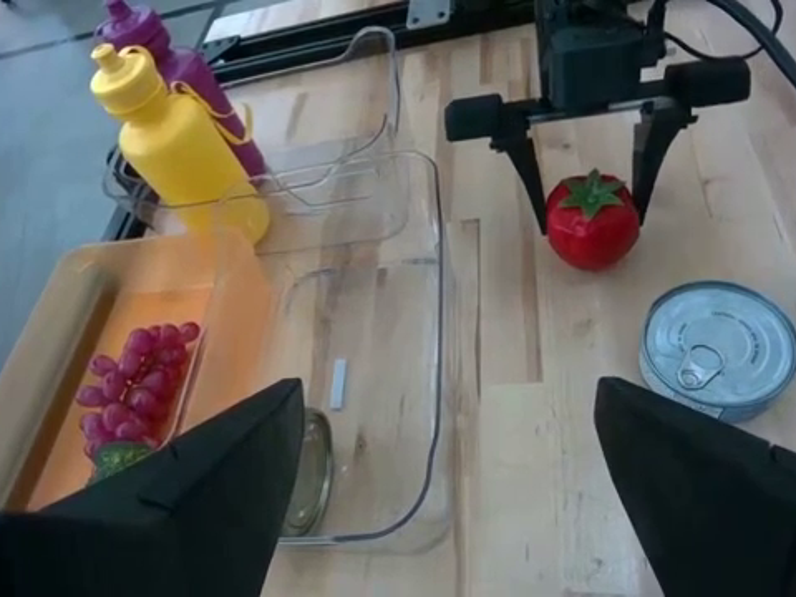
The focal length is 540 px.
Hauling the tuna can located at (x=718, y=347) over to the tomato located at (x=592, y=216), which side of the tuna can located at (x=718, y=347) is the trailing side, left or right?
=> right
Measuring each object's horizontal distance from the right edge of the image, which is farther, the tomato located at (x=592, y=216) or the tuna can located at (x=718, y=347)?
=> the tomato
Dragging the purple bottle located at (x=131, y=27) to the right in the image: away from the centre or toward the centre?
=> toward the centre
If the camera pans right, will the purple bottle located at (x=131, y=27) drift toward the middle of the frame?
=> no
